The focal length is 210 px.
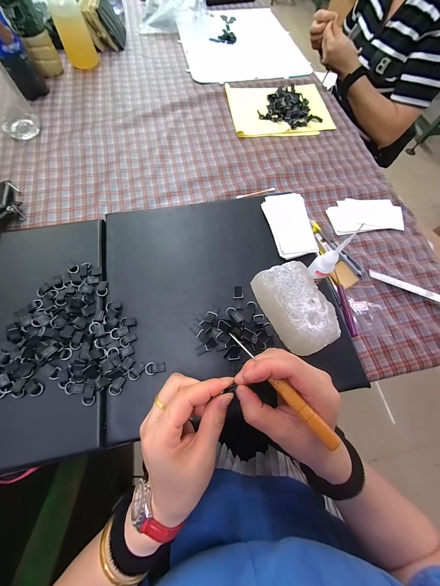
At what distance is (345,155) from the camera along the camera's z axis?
1.376 ft

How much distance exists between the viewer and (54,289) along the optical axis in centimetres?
27.7

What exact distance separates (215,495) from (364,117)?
94.0 centimetres

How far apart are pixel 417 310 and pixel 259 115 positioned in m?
0.469

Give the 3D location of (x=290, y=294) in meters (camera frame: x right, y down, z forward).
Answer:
(0.084, 0.002, 0.252)

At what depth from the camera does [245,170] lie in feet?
1.302

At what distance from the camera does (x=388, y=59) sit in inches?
21.84

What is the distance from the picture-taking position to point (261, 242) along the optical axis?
31.6 cm

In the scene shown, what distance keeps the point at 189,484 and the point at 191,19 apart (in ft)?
3.294

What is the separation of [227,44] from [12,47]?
1.574 feet

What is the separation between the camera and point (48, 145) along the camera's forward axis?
1.296 ft

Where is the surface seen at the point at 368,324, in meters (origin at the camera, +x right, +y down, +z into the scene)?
(0.211, 0.045, 0.301)

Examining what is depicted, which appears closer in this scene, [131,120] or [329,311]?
[329,311]

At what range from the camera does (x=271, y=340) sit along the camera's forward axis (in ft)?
0.875

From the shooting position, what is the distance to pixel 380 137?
0.609 m

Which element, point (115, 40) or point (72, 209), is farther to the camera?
point (115, 40)

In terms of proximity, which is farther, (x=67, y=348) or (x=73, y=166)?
(x=73, y=166)

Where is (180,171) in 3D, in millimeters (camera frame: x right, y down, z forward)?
(-72, -225, 390)

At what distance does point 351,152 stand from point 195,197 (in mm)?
331

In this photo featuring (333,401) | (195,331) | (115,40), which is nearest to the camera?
(333,401)

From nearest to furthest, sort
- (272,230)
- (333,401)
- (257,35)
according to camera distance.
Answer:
(333,401) < (272,230) < (257,35)

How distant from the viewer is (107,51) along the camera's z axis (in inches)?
20.24

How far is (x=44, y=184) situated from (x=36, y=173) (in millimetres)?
33
